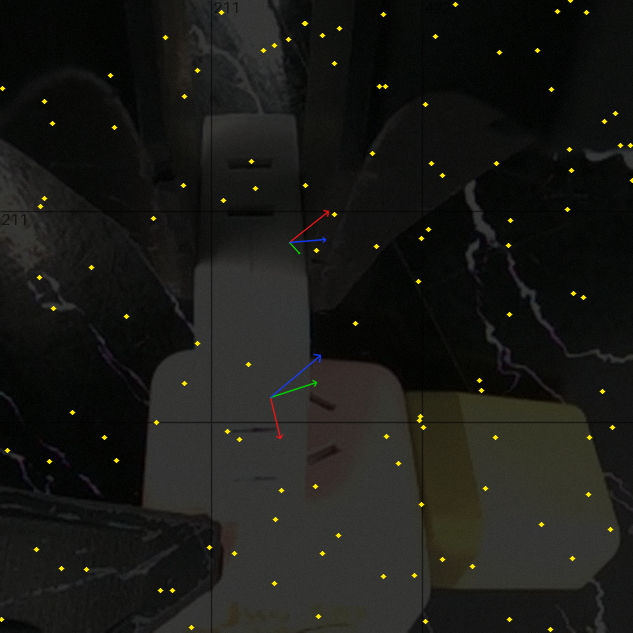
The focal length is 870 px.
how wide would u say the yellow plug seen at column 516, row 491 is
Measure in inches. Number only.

1.6

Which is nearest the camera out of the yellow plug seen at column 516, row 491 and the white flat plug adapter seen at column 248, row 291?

white flat plug adapter

